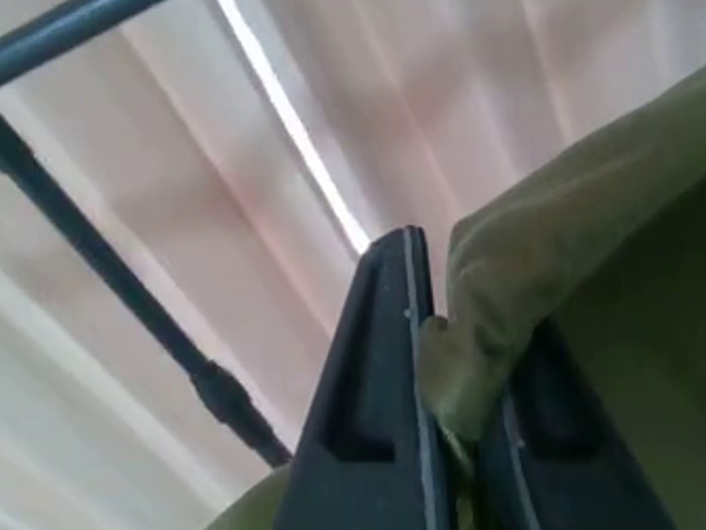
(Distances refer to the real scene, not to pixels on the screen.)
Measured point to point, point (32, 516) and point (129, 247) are 64.5 centimetres apart.
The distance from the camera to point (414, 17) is 66.3 centimetres.
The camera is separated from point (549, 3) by 66.8 centimetres.
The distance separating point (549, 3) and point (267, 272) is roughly 45.1 centimetres.
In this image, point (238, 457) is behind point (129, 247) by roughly 31.1 centimetres.
